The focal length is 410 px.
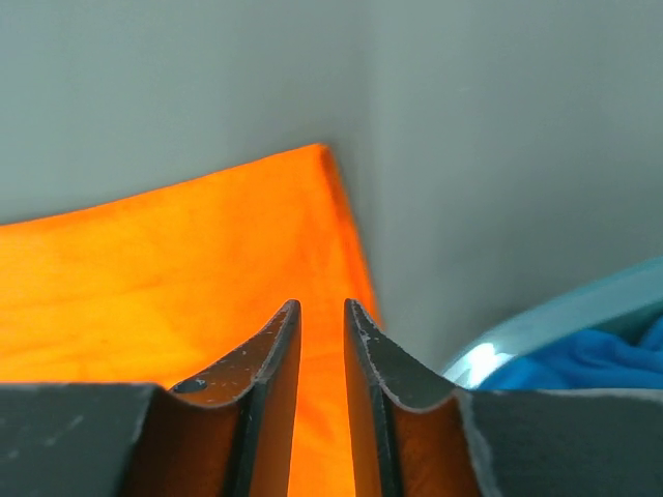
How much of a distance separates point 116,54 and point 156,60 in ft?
0.093

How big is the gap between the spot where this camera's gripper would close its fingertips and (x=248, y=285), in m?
0.103

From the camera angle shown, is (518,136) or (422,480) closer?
(422,480)

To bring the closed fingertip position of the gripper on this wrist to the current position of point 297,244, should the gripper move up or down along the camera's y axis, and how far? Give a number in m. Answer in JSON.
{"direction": "up", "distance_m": 0.024}

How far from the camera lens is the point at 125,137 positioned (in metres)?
0.253

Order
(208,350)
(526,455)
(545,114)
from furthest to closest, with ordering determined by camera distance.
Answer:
(208,350), (545,114), (526,455)

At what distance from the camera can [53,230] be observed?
26.0cm

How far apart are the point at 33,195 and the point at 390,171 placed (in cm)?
23.2

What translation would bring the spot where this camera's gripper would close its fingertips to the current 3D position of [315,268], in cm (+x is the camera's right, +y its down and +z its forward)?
(-0.5, -1.1, 8.5)

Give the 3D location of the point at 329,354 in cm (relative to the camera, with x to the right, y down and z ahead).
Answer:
(-0.1, 5.9, 23.5)

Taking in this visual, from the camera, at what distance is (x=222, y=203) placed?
241mm

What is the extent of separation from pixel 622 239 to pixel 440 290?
9.7 centimetres

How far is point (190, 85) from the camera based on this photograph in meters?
0.245

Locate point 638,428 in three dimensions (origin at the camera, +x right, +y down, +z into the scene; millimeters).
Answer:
(24, 14, 32)

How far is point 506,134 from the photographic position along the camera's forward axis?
0.217 meters

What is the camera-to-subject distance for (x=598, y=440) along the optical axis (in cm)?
3.1

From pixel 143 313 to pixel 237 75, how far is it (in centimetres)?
15.7

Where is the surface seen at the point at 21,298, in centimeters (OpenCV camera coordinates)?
(-20.6, 3.1, 26.7)

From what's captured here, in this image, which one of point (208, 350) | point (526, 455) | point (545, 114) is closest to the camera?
point (526, 455)

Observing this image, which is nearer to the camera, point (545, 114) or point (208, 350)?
point (545, 114)

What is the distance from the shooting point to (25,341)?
0.269m

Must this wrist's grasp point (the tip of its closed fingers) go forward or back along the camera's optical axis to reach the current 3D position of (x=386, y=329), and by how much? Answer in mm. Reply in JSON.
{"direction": "forward", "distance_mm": 83}

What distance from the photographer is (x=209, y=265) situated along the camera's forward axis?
0.801 feet

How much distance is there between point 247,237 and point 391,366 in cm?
16.9

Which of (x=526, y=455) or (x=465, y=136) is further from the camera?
(x=465, y=136)

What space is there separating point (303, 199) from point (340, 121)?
1.93 inches

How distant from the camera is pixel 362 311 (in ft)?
0.420
